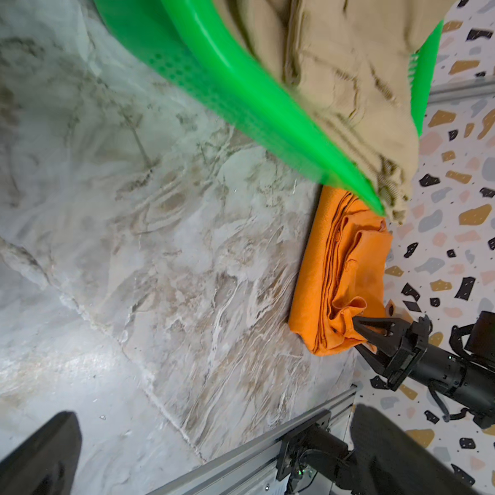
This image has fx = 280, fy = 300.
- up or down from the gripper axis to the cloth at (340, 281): down
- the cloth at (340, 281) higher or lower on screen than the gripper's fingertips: higher
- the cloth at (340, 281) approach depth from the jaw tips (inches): 11.3
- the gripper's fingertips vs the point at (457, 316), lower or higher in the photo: lower
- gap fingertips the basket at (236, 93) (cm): 11.0
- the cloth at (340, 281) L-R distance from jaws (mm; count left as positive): -178
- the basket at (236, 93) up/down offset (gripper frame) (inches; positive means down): -3.6
